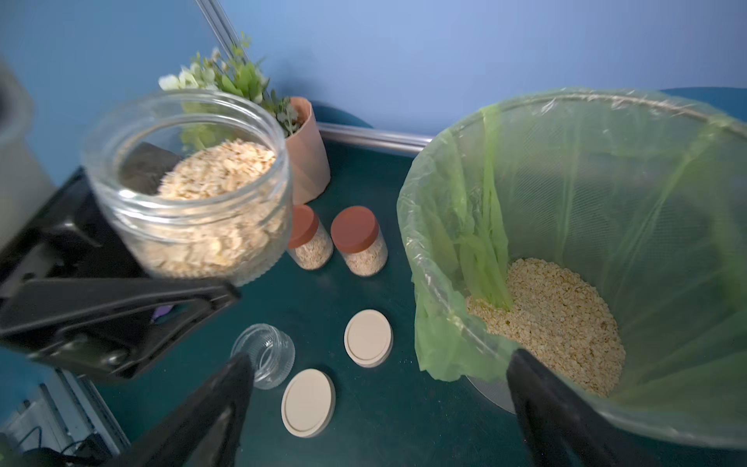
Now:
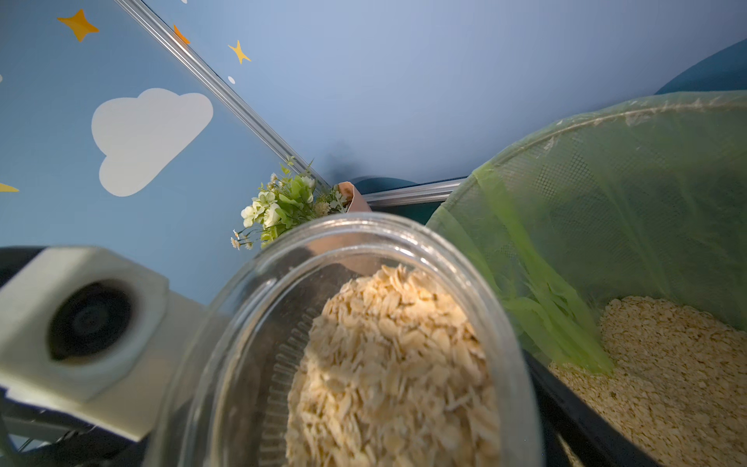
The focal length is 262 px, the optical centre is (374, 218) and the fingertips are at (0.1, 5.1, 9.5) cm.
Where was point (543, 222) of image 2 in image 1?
[508, 178]
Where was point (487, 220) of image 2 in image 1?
[472, 159]
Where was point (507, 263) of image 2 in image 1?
[472, 205]
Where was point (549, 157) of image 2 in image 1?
[542, 118]
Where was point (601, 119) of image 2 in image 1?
[595, 96]
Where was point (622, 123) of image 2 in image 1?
[608, 105]
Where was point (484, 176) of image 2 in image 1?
[490, 115]
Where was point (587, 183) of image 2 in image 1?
[555, 152]
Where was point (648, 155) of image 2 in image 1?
[609, 139]
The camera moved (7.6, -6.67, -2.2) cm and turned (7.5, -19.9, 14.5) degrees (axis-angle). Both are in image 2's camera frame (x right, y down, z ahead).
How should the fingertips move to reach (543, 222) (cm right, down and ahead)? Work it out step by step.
In image 1: (508, 178)
Lens distortion: small
Corrected for the turn = (508, 178) rotated by (-7.5, 19.9, -14.5) degrees = (632, 152)
Disparity in x = 632 - 543 = 89 px
Pixels from centre = 632 - 374 = 258 px
Depth = (focal length * move right - pixels from centre * move ahead) / disparity = (262 * 7.6 - 258 * (-2.2)) / 89 = (1991.2 - (-567.6)) / 89 = 2558.8 / 89 = 28.8 cm
Right of the camera = (x - centre x) * depth / focal length = (543 - 374) * 28.8 / 262 = 18.6 cm
Down from the camera = (y - centre y) * depth / focal length = (222 - 218) * 28.8 / 262 = 0.4 cm
Offset = (right, down, depth) - fingertips = (18.6, 0.4, 28.8) - (0.1, 5.1, 9.5) = (18.5, -4.7, 19.3) cm
Between the fingers? no
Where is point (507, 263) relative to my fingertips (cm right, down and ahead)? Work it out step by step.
In image 1: (472, 205)
Lens distortion: small
Corrected for the turn = (472, 205) rotated by (-7.5, 19.9, -14.5) degrees = (591, 198)
Disparity in x = 591 - 507 = 84 px
Pixels from centre = 591 - 374 = 217 px
Depth = (focal length * move right - pixels from centre * move ahead) / disparity = (262 * 7.6 - 217 * (-2.2)) / 84 = (1991.2 - (-477.4)) / 84 = 2468.6 / 84 = 29.4 cm
Right of the camera ~ 15.0 cm
Down from the camera ~ 4.8 cm
Offset = (right, down, depth) - fingertips = (15.0, 4.8, 29.4) - (0.1, 5.1, 9.5) = (14.9, -0.3, 19.9) cm
Between the fingers? no
